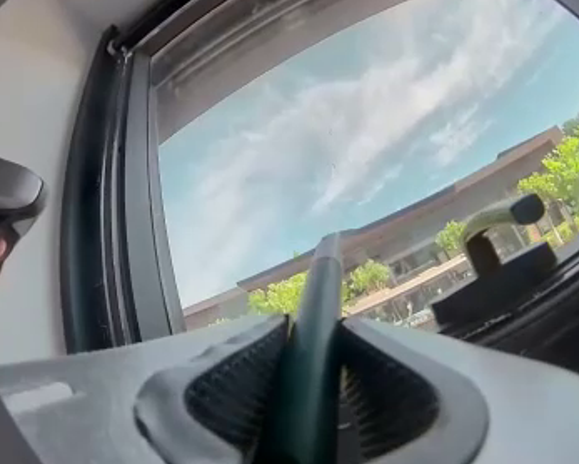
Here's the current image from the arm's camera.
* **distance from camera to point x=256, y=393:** 8 cm
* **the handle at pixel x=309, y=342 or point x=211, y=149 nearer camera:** the handle at pixel x=309, y=342
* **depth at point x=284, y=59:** 43 cm
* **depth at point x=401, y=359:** 7 cm
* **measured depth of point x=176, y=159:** 49 cm
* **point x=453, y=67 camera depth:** 30 cm
